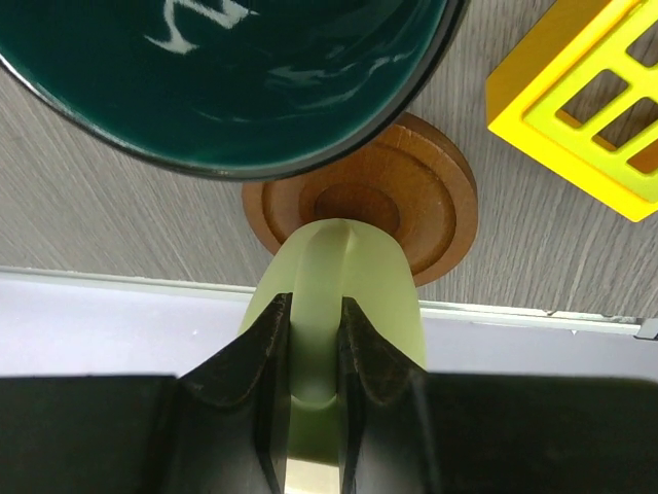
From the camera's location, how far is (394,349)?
95 mm

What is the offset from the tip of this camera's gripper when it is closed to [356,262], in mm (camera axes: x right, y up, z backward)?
(15, 13, -12)

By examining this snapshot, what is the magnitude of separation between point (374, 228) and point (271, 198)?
0.175 feet

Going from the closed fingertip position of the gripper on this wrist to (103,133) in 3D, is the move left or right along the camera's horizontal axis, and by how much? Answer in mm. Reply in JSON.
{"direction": "left", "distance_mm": 39}

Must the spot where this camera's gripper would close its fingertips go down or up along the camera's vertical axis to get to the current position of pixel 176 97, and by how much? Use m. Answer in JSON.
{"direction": "up", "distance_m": 0.051}

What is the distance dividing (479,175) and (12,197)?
0.271m

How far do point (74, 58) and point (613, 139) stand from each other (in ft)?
0.513

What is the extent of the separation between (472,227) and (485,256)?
32 mm

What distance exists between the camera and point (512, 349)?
299 mm

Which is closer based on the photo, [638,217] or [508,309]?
[638,217]

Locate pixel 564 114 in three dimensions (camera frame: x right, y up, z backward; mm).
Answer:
(72, 40, -136)

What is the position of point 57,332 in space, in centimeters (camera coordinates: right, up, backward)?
(-24.3, -7.7, -38.7)

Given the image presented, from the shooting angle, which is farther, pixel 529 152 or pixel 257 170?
pixel 529 152

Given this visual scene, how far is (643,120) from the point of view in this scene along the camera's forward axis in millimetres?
141

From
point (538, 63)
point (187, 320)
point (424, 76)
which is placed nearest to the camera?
point (424, 76)

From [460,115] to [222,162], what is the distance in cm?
11.5

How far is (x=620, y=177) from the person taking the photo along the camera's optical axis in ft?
0.456

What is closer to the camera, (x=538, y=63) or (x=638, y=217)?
(x=538, y=63)

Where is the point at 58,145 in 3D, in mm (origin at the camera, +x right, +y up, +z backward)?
(-141, 53, -227)

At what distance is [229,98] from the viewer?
96 mm

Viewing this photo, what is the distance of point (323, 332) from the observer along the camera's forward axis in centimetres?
12.1

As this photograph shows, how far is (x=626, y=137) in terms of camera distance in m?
0.145

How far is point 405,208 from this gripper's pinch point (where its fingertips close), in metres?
0.074

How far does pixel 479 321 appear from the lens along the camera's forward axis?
0.295 m

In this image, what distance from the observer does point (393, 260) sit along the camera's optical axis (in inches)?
7.17

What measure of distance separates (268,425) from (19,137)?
23.5 cm

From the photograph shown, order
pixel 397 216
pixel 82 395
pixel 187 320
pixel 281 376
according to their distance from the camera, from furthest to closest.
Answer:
pixel 187 320
pixel 397 216
pixel 281 376
pixel 82 395
